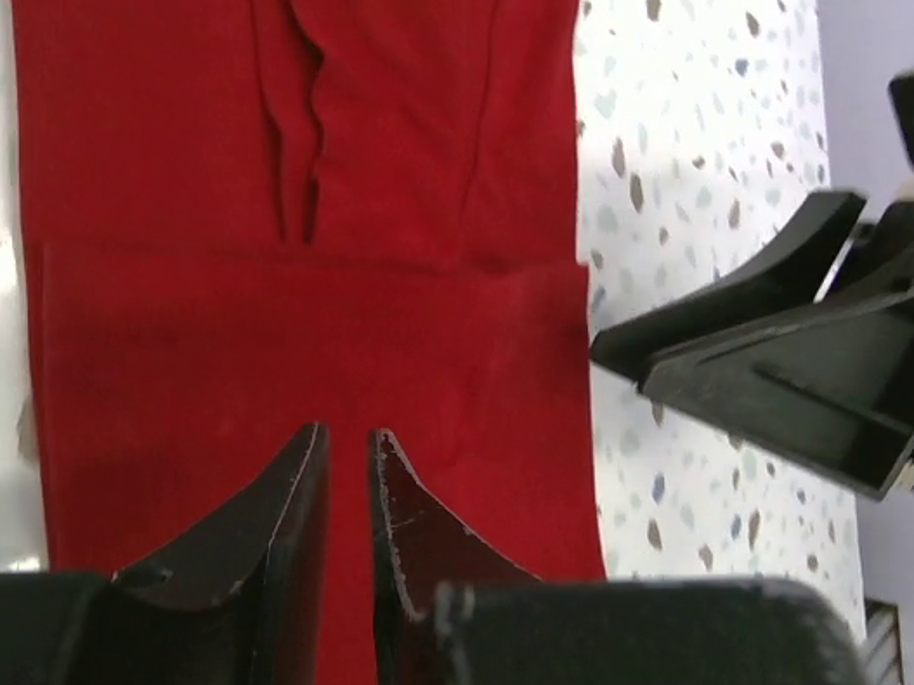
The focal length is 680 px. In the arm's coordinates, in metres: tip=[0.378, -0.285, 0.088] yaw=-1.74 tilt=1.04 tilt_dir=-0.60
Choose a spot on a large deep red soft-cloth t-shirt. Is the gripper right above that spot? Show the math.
Large deep red soft-cloth t-shirt: pixel (297, 125)
Where the gripper would land: (219, 421)
Error right in the picture: about 0.024 m
Error up in the picture: about 0.095 m
Picture right, in the arm's axes = (cos(yaw), sin(yaw)) = (cos(-1.74), sin(-1.74)) = (-0.168, -0.986)
Picture up, in the arm's axes = (-sin(yaw), cos(yaw)) = (0.986, -0.168)
Move = error right * picture right + error up * picture up = 0.024 * (-0.168, -0.986) + 0.095 * (0.986, -0.168) = (0.090, -0.040) m
Target = tip + move = (0.378, -0.285) + (0.090, -0.040) = (0.468, -0.325) m
Distance to move = sqrt(0.090^2 + (-0.040)^2) = 0.098 m
Lined up (within 0.02 m)? 0.098 >= 0.02, so no
